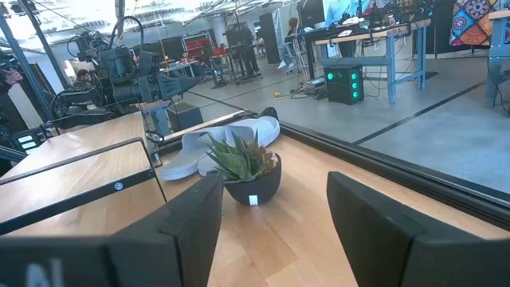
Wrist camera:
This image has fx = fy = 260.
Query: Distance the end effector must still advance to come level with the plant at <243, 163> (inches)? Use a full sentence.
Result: Depth-wise, along the approach, the plant at <243, 163> lies in front of the fingers by 9.7 inches.
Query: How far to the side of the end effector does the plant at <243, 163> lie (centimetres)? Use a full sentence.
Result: Lining my fingers up with the plant at <243, 163> takes a sideways move of 3.0 centimetres left.
